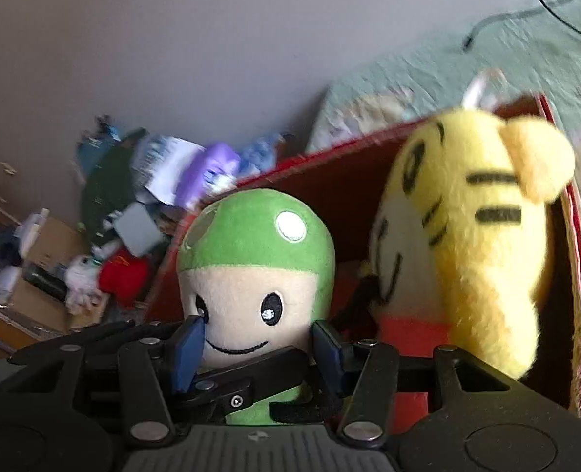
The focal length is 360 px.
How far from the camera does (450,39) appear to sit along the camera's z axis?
1.429 feet

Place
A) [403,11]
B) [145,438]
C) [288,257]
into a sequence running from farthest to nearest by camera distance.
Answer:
[403,11]
[288,257]
[145,438]

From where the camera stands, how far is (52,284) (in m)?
0.859

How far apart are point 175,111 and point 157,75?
0.101 meters

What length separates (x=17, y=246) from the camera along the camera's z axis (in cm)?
95.1

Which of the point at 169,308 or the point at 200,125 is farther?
the point at 200,125

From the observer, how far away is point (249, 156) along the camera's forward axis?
2.171 ft

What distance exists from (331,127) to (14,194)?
1705 mm

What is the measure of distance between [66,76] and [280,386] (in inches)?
36.54

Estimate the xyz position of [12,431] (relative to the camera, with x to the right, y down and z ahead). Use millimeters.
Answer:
(-48, 35, 43)

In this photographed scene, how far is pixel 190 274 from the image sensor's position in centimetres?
13.4

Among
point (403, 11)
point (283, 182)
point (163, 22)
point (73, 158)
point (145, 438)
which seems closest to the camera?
point (145, 438)

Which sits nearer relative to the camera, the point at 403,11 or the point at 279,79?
the point at 403,11

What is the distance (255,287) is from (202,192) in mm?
518

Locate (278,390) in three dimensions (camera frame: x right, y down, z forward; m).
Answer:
(-0.004, 0.060, 0.134)

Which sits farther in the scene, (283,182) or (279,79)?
(279,79)

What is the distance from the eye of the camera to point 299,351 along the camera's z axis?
134mm

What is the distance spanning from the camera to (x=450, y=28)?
1.443 feet

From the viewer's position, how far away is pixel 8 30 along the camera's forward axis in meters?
0.606

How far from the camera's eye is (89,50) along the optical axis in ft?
2.111

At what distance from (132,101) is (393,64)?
0.586 m

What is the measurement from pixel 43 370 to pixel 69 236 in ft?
4.332

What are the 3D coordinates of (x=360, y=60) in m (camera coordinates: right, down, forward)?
(0.118, -0.288, 0.544)
